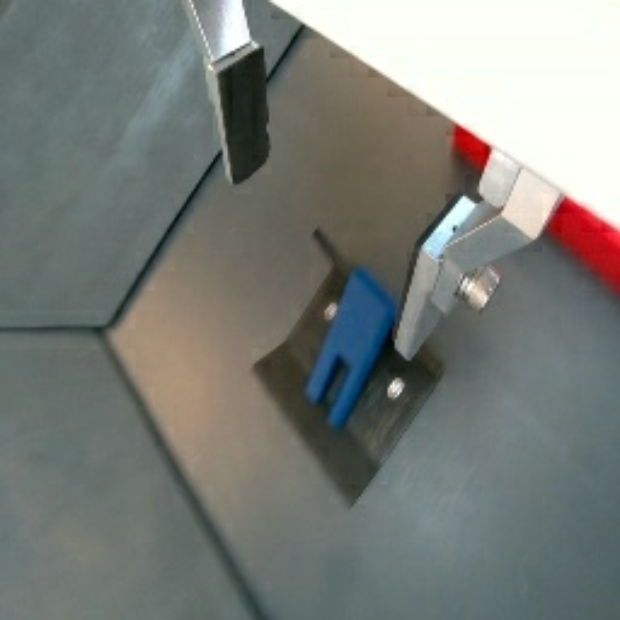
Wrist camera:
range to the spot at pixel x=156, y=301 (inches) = 17
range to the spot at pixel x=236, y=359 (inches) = 15
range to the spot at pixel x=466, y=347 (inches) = 12
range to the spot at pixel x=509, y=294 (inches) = 12
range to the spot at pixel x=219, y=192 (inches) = 16
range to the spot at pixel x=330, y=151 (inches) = 15
